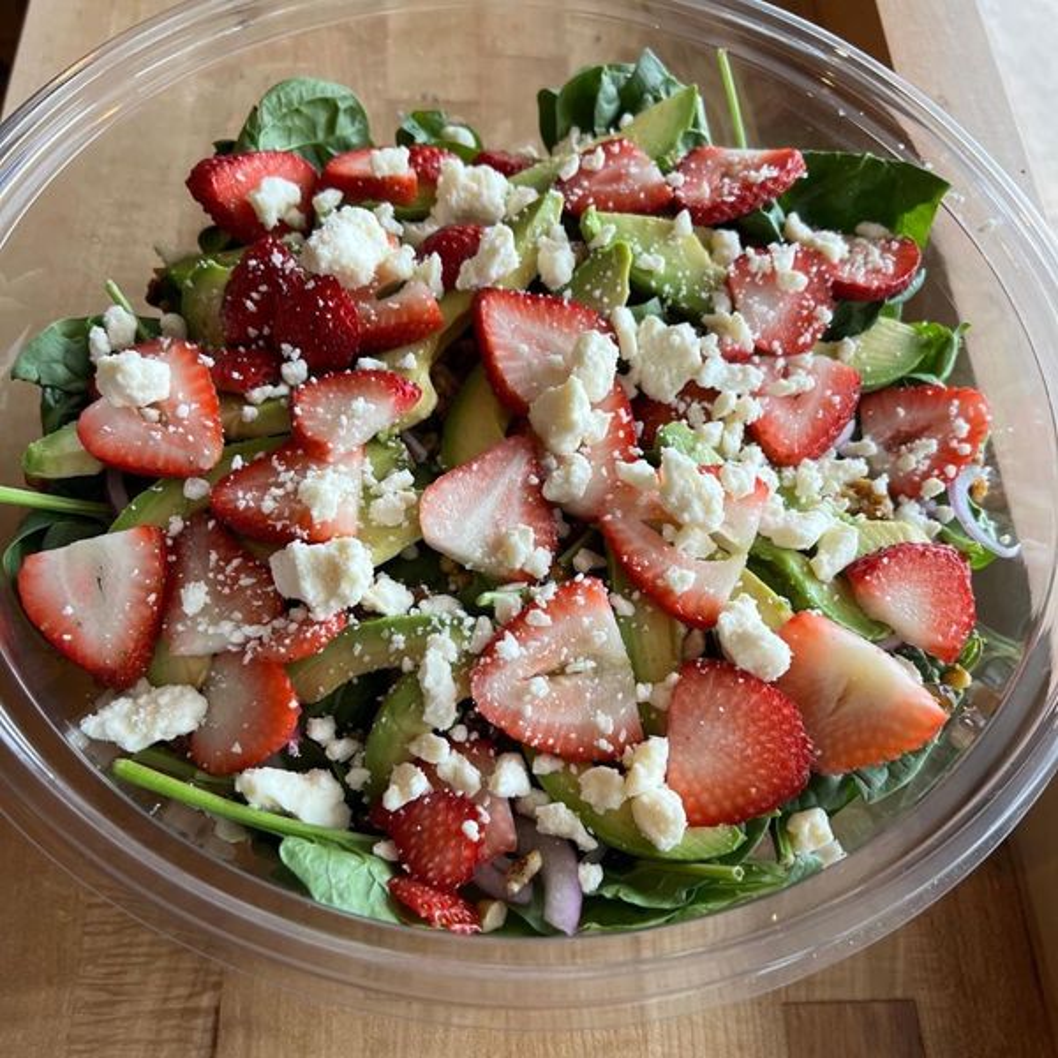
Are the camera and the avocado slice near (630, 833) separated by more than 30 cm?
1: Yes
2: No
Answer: 1
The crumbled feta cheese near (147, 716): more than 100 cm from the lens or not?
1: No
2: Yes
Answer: 1
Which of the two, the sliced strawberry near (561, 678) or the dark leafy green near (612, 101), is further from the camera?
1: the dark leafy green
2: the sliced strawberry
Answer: 1
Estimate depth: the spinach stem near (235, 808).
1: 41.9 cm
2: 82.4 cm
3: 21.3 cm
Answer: 1
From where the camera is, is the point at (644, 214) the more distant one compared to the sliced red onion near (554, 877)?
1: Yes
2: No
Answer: 1
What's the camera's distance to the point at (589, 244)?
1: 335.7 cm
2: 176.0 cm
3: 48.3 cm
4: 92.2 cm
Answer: 3
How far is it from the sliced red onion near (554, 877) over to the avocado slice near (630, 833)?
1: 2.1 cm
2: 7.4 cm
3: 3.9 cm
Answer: 1
